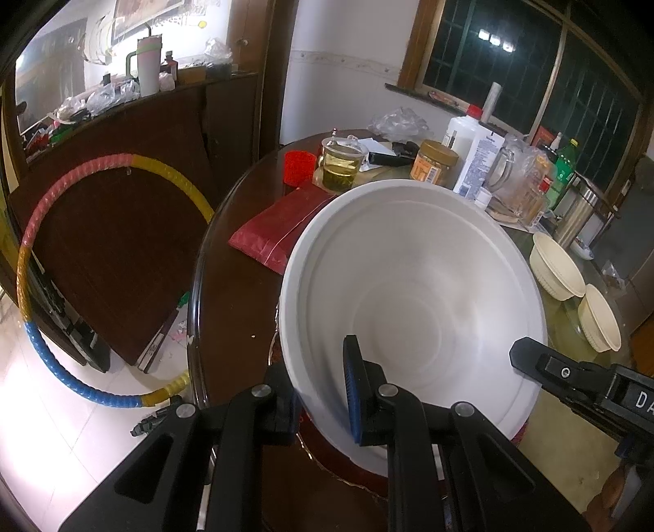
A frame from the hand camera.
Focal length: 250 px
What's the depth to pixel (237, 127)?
1123 millimetres
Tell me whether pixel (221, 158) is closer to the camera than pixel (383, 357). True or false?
false
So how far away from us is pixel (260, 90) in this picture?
1101 millimetres
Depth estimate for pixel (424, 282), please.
155 millimetres
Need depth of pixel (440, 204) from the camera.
134 millimetres
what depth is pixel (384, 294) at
150 millimetres
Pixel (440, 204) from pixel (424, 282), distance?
52 millimetres
